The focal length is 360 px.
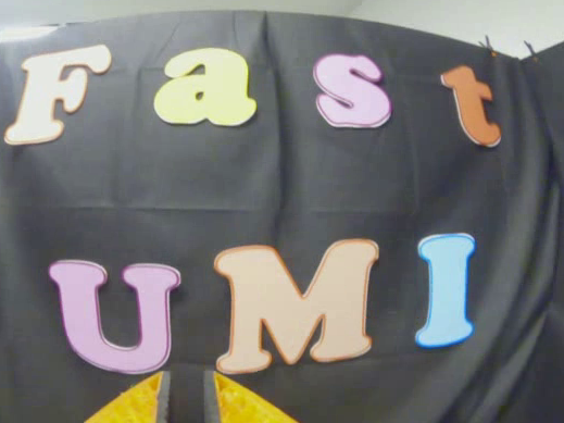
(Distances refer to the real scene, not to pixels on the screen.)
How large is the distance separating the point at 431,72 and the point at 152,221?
807 mm

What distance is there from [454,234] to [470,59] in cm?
58.9

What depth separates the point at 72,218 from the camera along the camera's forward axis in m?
0.67

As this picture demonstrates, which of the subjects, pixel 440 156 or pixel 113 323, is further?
pixel 440 156

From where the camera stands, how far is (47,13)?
916 mm

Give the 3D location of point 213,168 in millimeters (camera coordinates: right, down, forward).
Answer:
(-136, -103, 712)

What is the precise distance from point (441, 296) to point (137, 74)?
0.90m

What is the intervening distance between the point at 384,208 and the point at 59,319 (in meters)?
0.77

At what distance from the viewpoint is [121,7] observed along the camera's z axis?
3.458ft

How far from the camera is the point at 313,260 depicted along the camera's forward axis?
2.341ft

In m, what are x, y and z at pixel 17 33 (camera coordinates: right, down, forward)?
(-0.777, -0.692, 0.765)

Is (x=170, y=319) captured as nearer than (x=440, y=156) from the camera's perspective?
Yes

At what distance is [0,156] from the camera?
65.8 cm

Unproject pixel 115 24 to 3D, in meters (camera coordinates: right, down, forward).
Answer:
(-0.389, -0.572, 0.732)

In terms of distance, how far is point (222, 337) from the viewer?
678 mm

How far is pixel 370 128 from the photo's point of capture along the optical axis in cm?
76.4

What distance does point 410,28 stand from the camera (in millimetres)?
837

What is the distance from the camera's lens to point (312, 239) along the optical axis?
28.31 inches

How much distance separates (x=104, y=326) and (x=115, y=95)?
1.961ft

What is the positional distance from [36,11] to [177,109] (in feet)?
2.94
